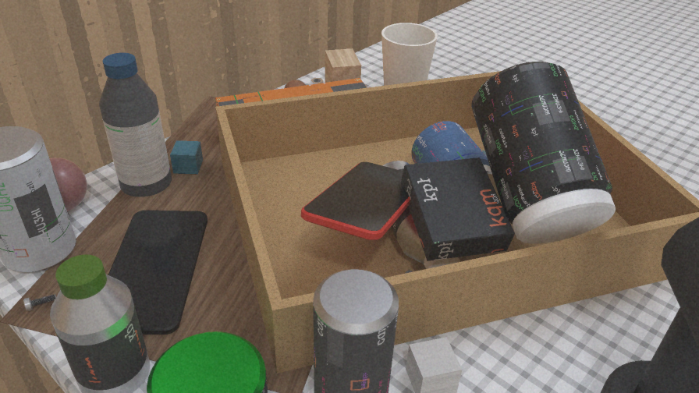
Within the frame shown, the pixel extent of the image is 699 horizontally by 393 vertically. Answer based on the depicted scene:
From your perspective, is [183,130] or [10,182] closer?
[10,182]

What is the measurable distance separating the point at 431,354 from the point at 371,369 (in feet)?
0.326

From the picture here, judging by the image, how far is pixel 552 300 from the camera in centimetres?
54.4

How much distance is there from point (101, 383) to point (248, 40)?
2.929 feet

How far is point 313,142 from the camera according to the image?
719 mm

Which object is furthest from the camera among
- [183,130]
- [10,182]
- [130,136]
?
[183,130]

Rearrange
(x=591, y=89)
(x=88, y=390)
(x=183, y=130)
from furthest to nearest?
(x=591, y=89), (x=183, y=130), (x=88, y=390)

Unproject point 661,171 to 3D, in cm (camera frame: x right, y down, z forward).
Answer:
(30.2, -2.4, 59.1)

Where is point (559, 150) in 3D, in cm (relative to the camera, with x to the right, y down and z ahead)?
(16.8, -3.6, 48.7)

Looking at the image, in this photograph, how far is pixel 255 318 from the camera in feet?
1.737

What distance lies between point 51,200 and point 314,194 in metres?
0.256

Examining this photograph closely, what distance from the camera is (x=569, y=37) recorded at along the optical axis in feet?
3.366

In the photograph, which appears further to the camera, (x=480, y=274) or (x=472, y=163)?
(x=472, y=163)

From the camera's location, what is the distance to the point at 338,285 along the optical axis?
0.382 m

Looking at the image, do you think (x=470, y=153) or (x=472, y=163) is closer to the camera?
(x=472, y=163)

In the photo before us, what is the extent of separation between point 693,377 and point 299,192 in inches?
16.16

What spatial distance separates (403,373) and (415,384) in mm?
20

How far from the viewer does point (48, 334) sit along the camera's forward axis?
0.510 m

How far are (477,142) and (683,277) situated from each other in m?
0.411

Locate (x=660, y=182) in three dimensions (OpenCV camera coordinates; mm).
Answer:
(299, -13, 588)

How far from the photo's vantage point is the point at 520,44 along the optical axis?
0.995 m

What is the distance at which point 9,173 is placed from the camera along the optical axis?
0.496 m

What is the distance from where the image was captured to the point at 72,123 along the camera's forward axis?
1012 mm
